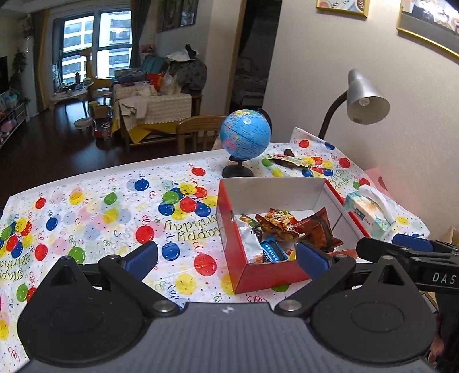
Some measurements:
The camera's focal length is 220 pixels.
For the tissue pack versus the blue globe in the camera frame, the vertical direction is down.
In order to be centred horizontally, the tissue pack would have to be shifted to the left.
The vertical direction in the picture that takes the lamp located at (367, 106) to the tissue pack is down.
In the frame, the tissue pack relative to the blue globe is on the right.
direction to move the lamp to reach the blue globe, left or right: left
